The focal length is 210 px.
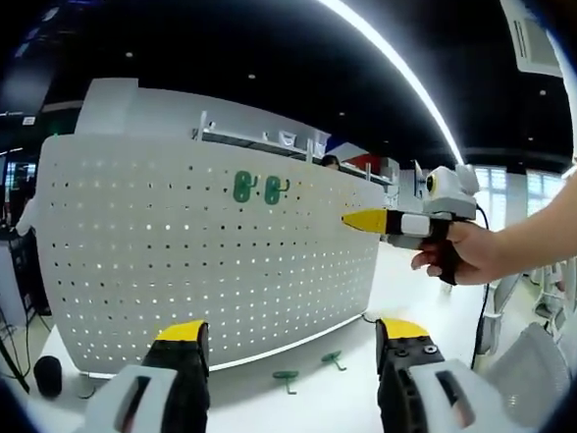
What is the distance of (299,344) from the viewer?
0.39 meters

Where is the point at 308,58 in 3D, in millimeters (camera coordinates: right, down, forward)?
(229, -1859, 1913)

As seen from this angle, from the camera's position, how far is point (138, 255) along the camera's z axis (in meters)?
0.21

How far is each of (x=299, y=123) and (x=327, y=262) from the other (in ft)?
11.32

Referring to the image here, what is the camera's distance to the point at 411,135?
3527 millimetres

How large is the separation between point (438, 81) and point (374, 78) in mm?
945

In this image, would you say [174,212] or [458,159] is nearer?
[174,212]

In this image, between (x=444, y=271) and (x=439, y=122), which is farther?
(x=439, y=122)

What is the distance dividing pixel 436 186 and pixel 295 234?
23.7cm

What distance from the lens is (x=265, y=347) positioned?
34.0cm

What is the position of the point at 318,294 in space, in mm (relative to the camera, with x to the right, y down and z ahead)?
(62, 160, 407)

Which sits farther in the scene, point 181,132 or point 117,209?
point 181,132

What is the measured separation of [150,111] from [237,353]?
2943 mm

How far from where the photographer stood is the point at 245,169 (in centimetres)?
29.2

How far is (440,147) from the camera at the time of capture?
12.360 ft

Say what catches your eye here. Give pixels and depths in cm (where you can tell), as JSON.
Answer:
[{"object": "white perforated mounting plate", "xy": [170, 271], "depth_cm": 23.9}, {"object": "white table", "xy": [248, 423]}]

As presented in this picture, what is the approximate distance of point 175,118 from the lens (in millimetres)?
2252

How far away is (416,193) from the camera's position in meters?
1.83
